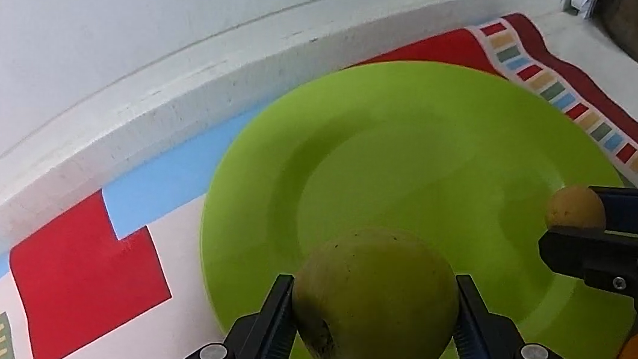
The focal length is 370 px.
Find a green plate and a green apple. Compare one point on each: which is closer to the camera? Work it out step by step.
Green plate: pixel (452, 156), depth ≈ 20.5 cm
Green apple: pixel (375, 294), depth ≈ 8.6 cm
Depths: 8.6 < 20.5
Answer: green apple
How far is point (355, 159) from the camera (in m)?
0.202
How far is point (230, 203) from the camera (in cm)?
16.8
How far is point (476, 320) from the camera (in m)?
0.090
